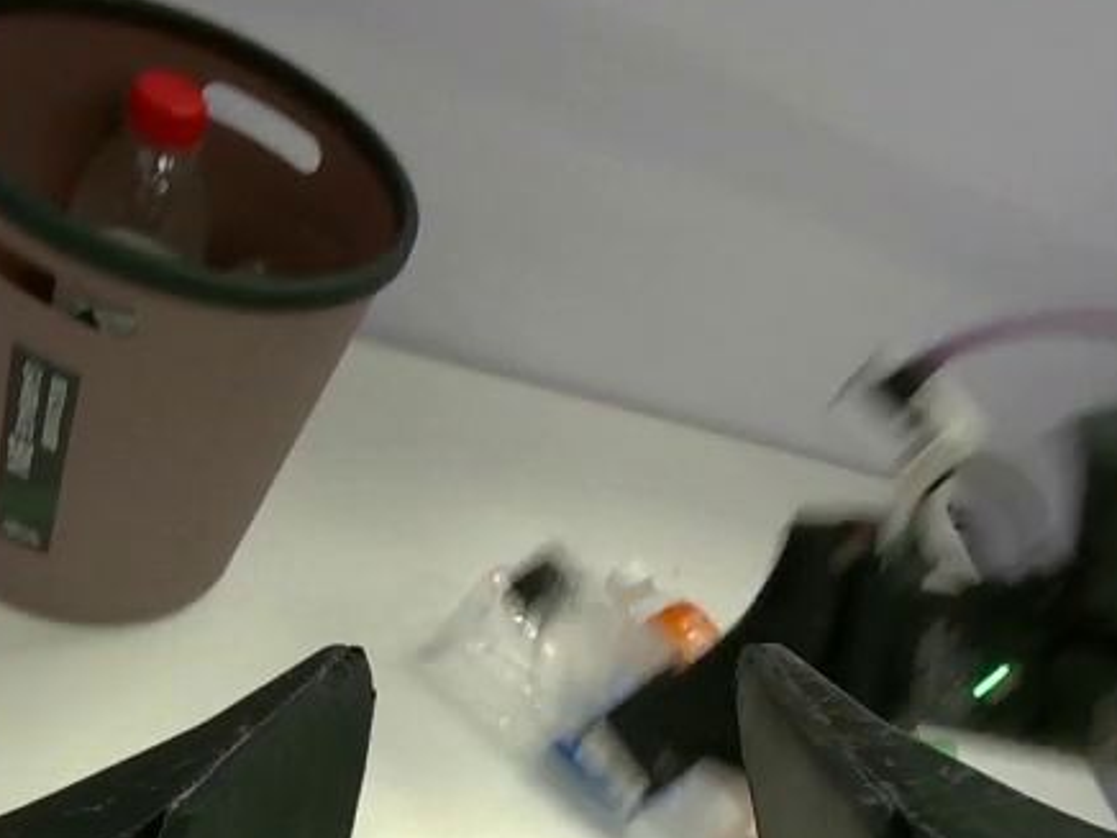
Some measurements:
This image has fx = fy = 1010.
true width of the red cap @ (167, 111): 3.1 centimetres
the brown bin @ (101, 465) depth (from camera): 41.2 centimetres
